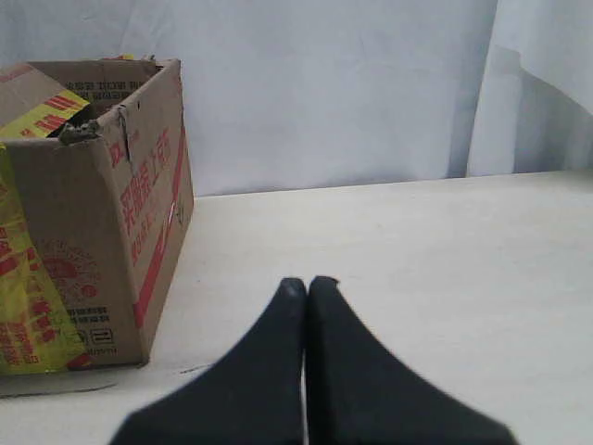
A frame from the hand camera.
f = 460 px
Is the taped box near column 88, row 205 in front of the point at column 340, row 270, as seen from the camera? Return a boolean.

True

Please tell me the depth of the point at column 584, row 152 as seen from the camera.

27.2 inches.

Quick one: depth of the point at column 517, row 94?

25.5 inches.

